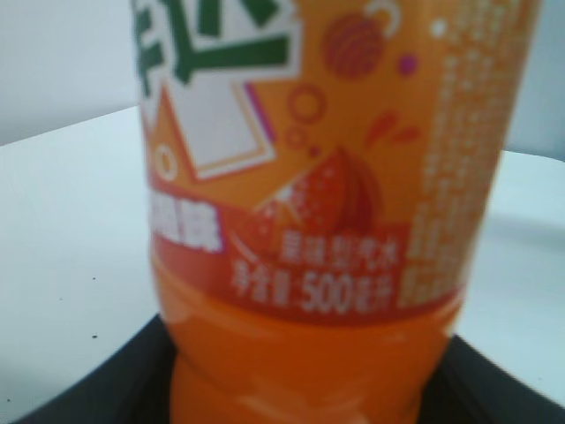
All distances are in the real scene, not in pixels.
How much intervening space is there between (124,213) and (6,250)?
0.088 m

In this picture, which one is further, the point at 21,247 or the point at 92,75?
the point at 92,75

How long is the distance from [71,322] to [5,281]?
0.061 meters

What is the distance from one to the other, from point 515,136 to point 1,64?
625 mm

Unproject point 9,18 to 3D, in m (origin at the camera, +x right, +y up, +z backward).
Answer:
(-0.319, 0.209, -0.504)

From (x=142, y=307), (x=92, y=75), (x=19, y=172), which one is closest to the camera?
(x=142, y=307)

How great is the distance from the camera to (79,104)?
61.7cm

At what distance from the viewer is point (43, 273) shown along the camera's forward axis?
285mm

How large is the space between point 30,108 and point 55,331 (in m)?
0.423

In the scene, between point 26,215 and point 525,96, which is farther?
point 525,96

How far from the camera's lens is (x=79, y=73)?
600mm

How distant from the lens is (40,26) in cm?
53.7

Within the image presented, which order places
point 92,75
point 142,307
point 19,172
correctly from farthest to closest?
point 92,75
point 19,172
point 142,307

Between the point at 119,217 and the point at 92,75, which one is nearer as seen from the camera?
the point at 119,217

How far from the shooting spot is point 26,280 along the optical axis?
277 millimetres

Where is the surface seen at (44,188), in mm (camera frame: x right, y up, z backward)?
(-213, 10, -386)

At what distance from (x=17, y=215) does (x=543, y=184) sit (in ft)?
1.655

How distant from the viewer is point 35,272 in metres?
0.285

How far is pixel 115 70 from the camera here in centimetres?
64.3

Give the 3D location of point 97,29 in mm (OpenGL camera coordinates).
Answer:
(-258, 234, -600)

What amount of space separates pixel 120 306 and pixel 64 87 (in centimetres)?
43.8

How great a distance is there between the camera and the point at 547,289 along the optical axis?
0.307 m

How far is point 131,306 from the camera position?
26.7cm
